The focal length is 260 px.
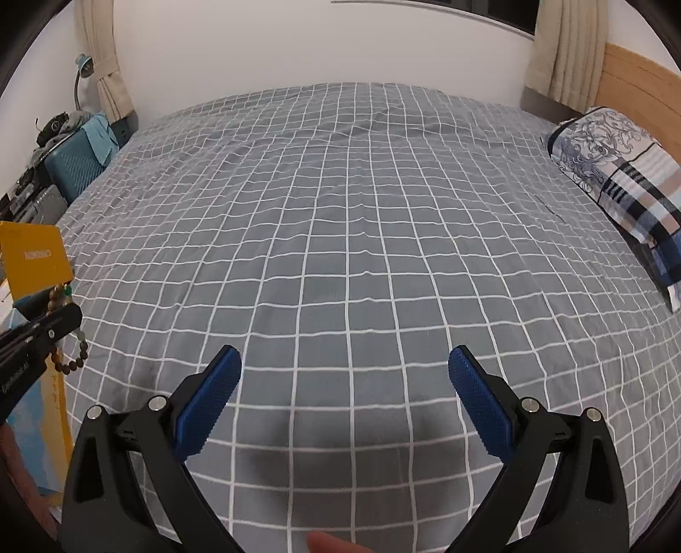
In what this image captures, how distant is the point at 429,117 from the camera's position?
63.7cm

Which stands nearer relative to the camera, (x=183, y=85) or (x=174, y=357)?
(x=174, y=357)

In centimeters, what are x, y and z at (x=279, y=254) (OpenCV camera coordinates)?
(-8.7, -3.0, 32.5)

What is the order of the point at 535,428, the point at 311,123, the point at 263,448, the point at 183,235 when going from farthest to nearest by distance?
the point at 311,123 → the point at 183,235 → the point at 263,448 → the point at 535,428

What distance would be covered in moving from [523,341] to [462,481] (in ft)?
0.513

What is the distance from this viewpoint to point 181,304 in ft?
0.883

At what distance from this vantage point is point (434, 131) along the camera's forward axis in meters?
0.618

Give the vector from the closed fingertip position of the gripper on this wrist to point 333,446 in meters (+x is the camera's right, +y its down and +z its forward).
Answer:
(-0.013, 0.100, 0.051)

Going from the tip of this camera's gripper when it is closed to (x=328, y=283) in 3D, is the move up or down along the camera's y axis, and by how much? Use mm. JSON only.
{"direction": "up", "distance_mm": 30}

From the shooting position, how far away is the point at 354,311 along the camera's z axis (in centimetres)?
26.6

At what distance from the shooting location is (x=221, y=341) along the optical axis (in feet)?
0.788

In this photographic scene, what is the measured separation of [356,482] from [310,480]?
0.036 m

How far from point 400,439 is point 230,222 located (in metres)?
0.376

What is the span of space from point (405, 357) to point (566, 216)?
483 mm

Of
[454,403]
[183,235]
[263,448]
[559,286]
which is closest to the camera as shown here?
[263,448]

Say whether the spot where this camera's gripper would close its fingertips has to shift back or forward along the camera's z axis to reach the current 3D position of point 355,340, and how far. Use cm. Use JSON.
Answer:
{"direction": "forward", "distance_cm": 11.6}

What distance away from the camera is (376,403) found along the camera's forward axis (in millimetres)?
206

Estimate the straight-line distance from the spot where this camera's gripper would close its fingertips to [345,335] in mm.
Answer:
120

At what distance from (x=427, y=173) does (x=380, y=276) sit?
30.0 centimetres

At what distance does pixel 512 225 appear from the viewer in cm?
36.6

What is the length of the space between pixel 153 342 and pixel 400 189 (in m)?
0.443

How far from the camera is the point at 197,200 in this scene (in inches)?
17.18

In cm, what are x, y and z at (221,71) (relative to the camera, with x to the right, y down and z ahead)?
(-49.9, -81.2, 70.5)

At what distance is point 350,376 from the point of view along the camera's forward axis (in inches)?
8.75

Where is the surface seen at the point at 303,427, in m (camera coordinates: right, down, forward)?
(-0.037, 0.124, 0.190)

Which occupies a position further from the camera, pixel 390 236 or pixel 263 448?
pixel 390 236
